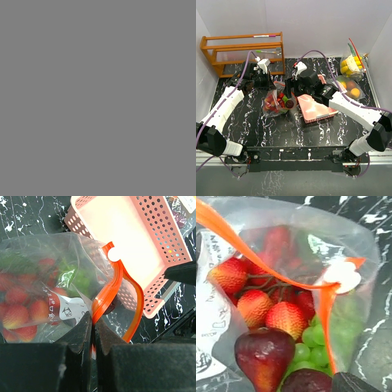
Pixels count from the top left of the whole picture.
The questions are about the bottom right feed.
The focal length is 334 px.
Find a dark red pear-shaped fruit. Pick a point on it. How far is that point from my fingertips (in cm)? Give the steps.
Where the fingertips would meet: pixel (250, 378), depth ≈ 14.9 cm
Dark red pear-shaped fruit: pixel (263, 358), depth ≈ 26.0 cm
Forward = object depth - fingertip depth = 26.0 - 14.9 = 11.1 cm
Right of the fingertips ≈ 0.5 cm
Down from the fingertips ≈ -0.3 cm
Total distance = √(forward² + right² + down²) = √(11.1² + 0.5² + (-0.3)²) = 11.1 cm
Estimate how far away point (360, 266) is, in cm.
17.7
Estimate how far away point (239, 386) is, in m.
0.274
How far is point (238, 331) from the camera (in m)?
0.282
